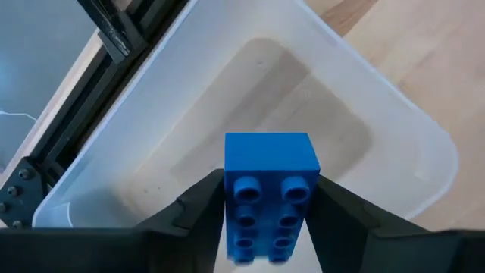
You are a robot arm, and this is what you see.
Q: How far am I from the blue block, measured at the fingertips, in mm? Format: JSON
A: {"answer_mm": 22}
